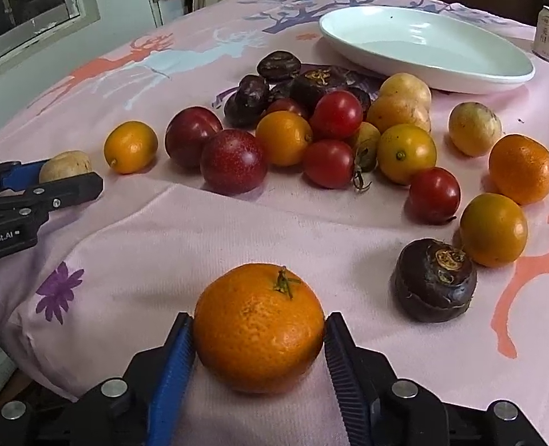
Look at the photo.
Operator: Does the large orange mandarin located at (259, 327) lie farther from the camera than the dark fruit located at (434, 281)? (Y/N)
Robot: N
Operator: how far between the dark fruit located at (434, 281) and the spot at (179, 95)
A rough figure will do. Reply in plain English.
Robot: Taking depth into account, the dark fruit located at (434, 281) and the spot at (179, 95) are 28 cm apart.
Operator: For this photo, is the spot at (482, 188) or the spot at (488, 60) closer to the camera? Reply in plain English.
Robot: Of the spot at (482, 188) and the spot at (488, 60), nearest the camera position is the spot at (482, 188).
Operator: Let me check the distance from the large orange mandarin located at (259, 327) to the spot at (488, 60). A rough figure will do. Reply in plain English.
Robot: The distance separating the large orange mandarin located at (259, 327) and the spot at (488, 60) is roughly 43 cm.
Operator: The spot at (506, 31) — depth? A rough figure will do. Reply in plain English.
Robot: The z-distance from the camera to the spot at (506, 31) is 49 cm.
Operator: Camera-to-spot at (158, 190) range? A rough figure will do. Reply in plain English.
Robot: The spot at (158, 190) lies at roughly 21 cm from the camera.
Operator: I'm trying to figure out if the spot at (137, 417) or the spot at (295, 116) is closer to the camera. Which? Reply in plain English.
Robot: Of the spot at (137, 417) and the spot at (295, 116), the camera is closer to the spot at (137, 417).
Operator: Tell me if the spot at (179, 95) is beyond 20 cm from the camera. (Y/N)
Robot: Y
